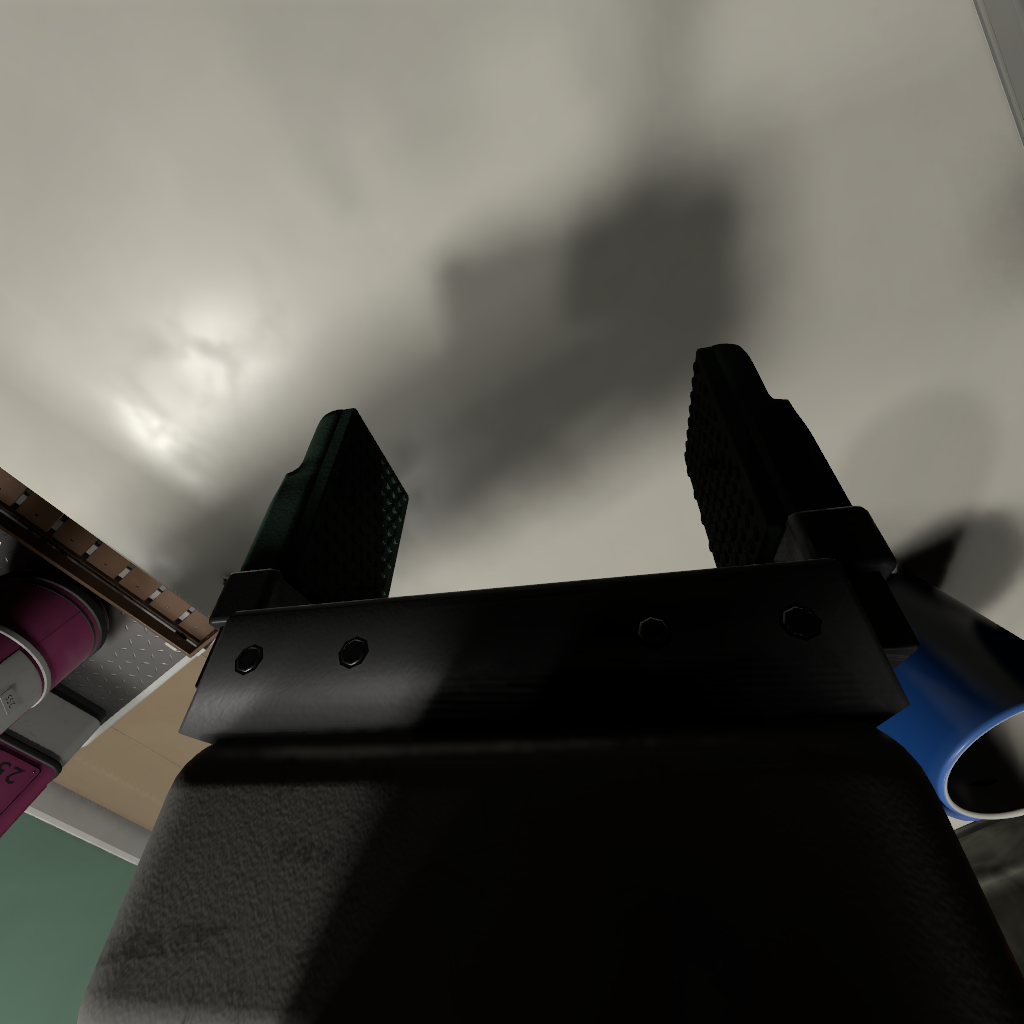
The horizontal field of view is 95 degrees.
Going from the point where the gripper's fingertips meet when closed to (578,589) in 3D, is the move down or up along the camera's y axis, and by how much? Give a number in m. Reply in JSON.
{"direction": "down", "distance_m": 0.033}

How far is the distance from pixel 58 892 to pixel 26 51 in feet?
7.265

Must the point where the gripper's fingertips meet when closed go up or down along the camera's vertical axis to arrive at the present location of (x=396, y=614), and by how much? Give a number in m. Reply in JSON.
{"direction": "down", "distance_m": 0.037}

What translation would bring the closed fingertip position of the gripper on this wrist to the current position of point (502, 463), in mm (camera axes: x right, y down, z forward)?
(-9, -3, 103)

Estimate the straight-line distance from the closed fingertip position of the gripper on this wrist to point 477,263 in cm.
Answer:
10.8

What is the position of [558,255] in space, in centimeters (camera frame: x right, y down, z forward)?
(2.0, -10.8, 19.6)

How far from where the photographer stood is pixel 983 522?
26.1 cm

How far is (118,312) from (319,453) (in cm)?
16.3

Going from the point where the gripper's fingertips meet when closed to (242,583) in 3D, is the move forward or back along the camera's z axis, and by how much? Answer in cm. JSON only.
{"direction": "back", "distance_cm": 4.0}

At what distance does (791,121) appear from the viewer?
18.0 cm

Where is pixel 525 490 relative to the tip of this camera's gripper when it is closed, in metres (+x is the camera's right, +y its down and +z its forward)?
(0.002, 0.011, 0.110)

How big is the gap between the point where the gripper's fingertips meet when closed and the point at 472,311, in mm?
101

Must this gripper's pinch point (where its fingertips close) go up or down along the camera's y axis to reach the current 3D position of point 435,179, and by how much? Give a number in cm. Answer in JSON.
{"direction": "up", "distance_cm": 10.9}

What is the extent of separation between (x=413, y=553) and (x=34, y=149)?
0.215 m

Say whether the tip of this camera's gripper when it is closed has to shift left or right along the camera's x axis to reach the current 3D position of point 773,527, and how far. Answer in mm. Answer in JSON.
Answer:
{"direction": "right", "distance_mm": 38}

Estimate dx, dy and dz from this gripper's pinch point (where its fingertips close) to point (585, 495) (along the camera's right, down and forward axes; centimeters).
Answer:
(3.4, 1.3, 11.2)

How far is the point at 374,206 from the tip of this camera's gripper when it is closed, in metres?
0.129

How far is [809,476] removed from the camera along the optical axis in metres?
0.078

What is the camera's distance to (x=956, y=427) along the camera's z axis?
23.6 cm

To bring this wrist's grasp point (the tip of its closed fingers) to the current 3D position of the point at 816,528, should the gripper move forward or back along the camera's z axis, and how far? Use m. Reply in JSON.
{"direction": "back", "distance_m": 0.059}
